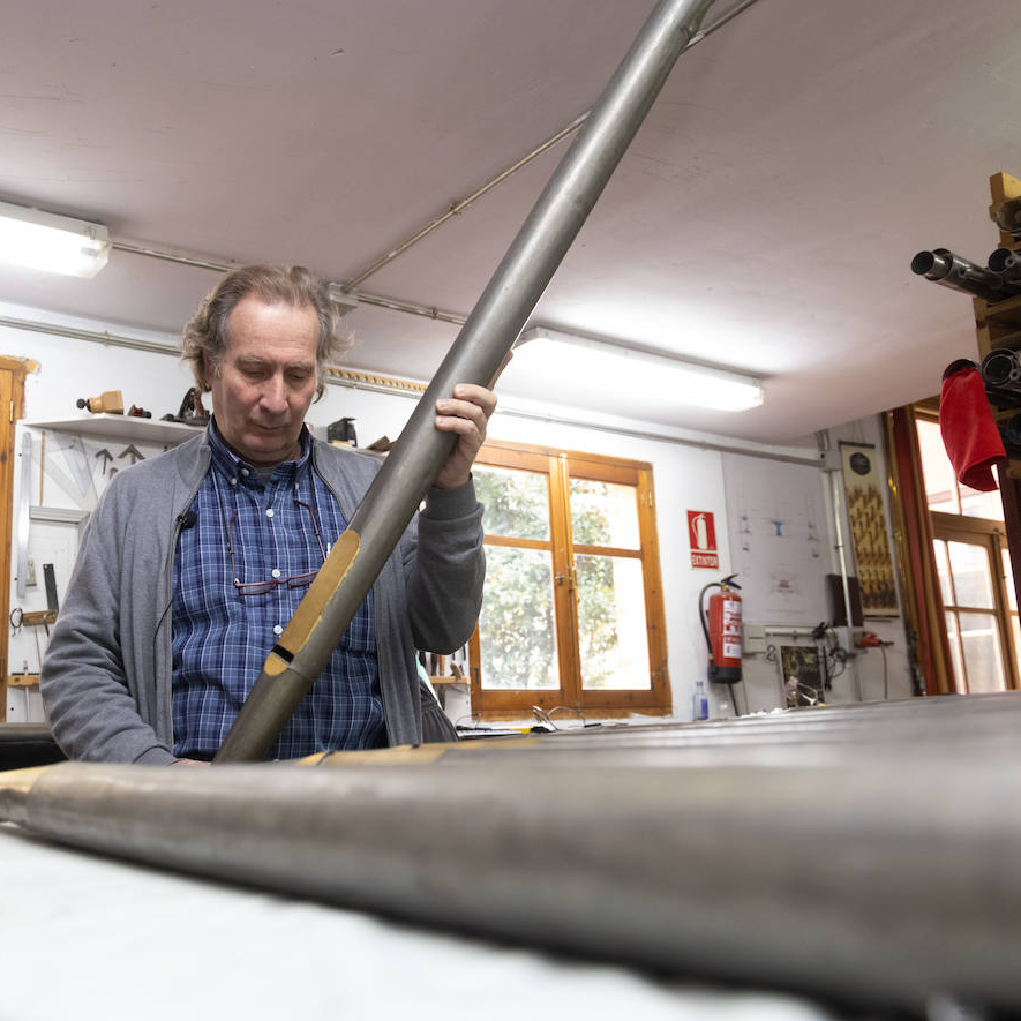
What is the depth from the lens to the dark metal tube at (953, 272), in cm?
234.6
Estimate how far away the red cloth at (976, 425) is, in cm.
293.6
